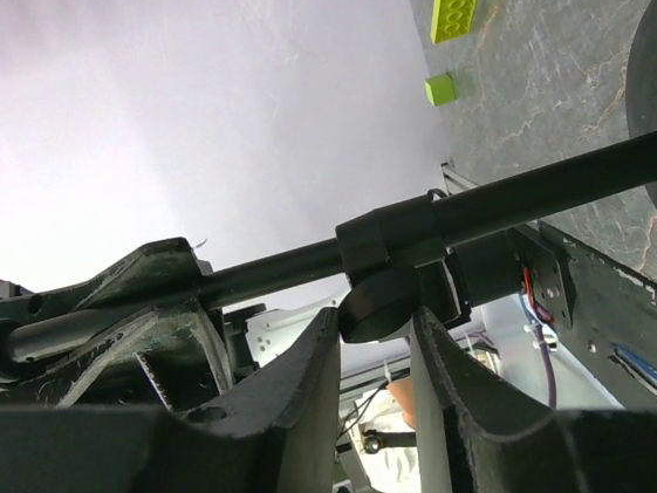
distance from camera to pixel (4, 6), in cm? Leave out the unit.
68.8
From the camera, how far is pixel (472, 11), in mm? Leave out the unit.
398
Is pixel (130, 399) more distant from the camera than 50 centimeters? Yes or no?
no
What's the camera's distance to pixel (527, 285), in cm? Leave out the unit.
45.0
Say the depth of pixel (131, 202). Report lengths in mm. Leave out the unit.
762
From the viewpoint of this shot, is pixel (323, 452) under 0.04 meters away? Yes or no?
no
